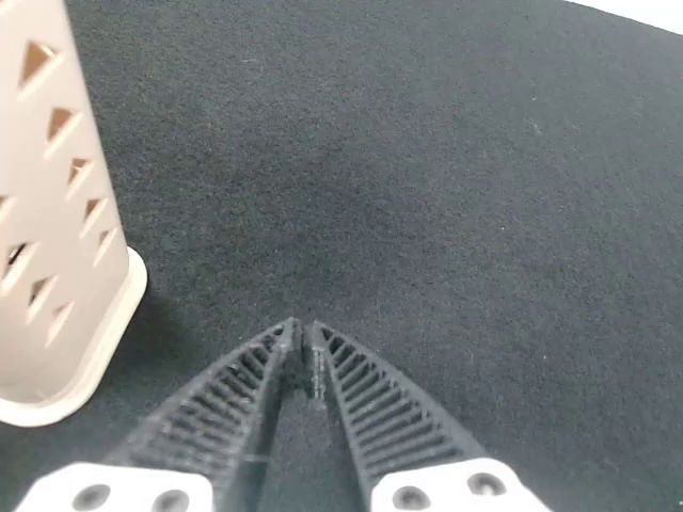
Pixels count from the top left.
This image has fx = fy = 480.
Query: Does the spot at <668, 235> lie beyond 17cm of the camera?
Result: yes
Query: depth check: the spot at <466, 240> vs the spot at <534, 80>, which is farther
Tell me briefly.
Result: The spot at <534, 80> is more distant.
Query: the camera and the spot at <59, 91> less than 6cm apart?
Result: no
